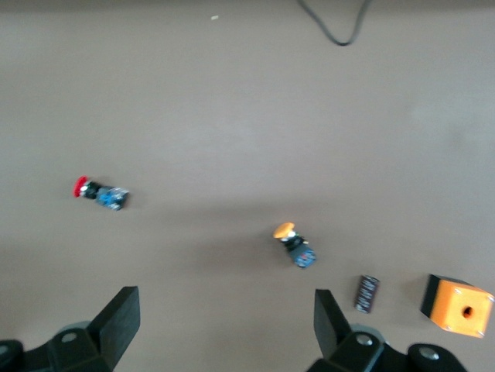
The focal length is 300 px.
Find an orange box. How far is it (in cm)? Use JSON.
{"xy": [458, 306], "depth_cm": 50.8}
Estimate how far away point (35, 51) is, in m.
0.496
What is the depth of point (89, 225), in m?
0.523
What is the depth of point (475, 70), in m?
0.537
